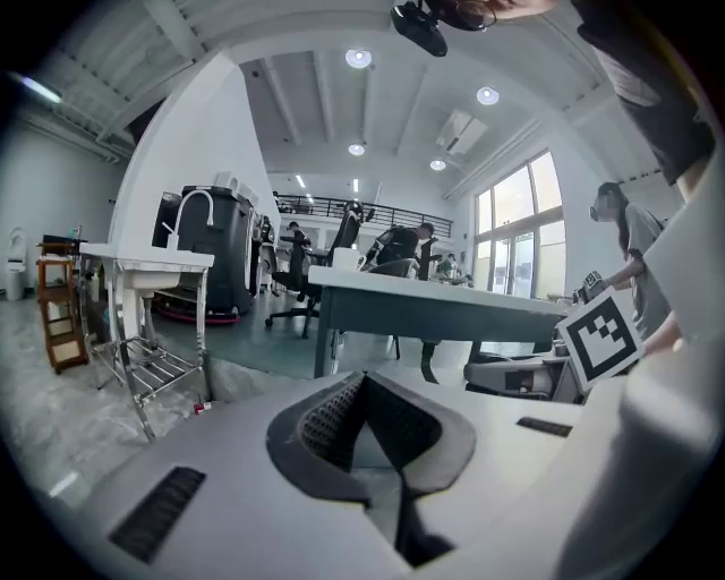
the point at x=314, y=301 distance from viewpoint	144.9 cm
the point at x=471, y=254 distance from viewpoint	519.6 cm
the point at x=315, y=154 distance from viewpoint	535.7 cm
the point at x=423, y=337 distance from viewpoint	31.4 cm
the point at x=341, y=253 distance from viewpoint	49.6 cm
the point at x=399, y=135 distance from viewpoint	462.7 cm
